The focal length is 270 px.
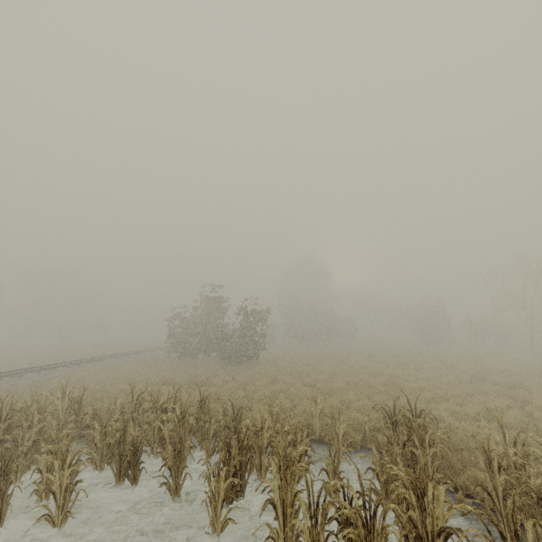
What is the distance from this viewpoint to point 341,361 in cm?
2191

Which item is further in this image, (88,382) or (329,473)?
(88,382)

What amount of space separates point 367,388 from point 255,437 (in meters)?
9.44

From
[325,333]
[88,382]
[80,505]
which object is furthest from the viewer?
[325,333]

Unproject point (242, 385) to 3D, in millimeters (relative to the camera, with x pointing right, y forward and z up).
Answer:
(-1541, 14719, -6232)

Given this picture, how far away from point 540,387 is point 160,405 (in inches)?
668

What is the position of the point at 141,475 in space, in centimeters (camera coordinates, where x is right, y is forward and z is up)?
(-344, 716, -541)

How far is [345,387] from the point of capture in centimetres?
1437

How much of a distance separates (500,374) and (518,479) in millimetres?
12828

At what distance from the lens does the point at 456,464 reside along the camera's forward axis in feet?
20.1

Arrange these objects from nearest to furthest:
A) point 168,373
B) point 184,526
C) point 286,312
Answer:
point 184,526, point 168,373, point 286,312

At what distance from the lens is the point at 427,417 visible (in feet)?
32.0

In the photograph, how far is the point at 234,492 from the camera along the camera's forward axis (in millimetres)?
5734

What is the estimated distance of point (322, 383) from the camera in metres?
14.2

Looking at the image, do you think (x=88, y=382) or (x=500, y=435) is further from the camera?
(x=88, y=382)

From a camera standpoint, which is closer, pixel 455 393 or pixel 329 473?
pixel 329 473

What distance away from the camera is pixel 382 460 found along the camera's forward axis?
5137mm

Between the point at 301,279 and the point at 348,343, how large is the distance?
1759 centimetres

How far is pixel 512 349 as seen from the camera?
96.7ft
